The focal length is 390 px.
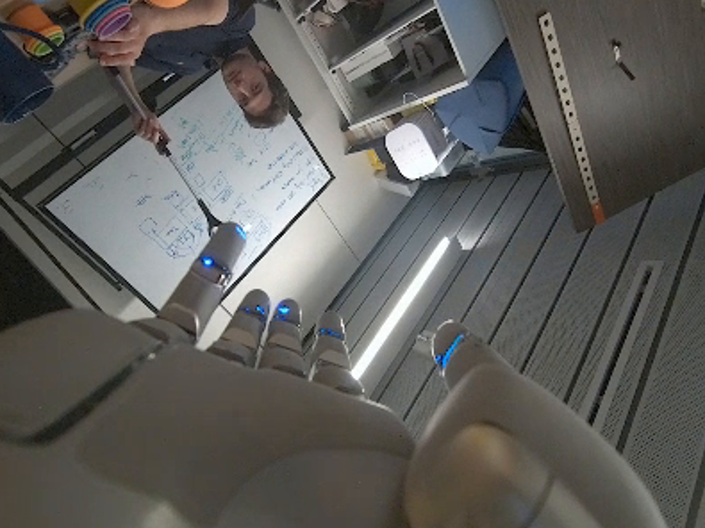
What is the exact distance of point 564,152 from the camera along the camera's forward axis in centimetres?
149.4

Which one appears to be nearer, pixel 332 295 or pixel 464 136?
pixel 464 136

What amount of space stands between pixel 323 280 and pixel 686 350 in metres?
1.81

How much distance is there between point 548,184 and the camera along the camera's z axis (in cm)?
213.3

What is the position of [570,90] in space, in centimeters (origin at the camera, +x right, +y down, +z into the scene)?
(76.4, -56.2, 137.8)

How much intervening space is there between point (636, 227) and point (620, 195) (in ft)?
0.50

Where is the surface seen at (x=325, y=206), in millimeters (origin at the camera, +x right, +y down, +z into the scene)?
(-166, -331, 2484)

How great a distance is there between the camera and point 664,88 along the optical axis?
1.36 m

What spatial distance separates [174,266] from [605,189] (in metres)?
1.87

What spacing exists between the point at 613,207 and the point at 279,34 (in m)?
1.84

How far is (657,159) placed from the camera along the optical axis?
149.2cm

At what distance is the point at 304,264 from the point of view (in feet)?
7.97

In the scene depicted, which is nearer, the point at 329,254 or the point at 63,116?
the point at 63,116

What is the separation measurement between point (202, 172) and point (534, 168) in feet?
5.92

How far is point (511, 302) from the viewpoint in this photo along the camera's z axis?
1722 millimetres

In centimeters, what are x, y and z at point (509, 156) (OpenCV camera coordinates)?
(94.5, -59.6, 236.2)

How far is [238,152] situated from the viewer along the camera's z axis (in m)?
1.92

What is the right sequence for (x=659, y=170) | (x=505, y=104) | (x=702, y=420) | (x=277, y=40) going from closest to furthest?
(x=702, y=420) → (x=659, y=170) → (x=505, y=104) → (x=277, y=40)

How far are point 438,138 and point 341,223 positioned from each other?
2.703 feet

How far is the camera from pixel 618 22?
49.68 inches

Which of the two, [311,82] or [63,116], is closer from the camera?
[63,116]

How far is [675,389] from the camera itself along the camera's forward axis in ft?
3.72

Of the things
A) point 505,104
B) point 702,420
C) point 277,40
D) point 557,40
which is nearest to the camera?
point 702,420
